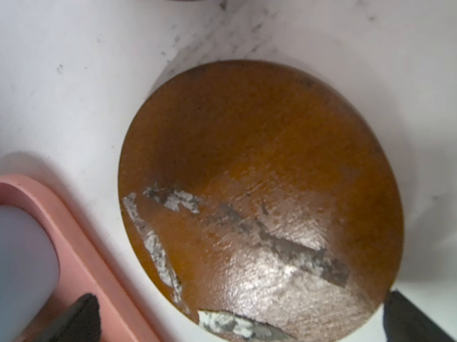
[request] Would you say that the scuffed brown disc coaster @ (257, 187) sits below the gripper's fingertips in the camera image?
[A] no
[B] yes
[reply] A
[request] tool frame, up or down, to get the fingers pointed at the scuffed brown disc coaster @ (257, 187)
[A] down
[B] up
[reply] B
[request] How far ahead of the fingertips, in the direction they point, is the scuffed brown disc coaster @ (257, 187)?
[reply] 0.017 meters.
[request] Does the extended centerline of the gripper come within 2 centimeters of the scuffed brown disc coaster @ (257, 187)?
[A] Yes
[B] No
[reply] B
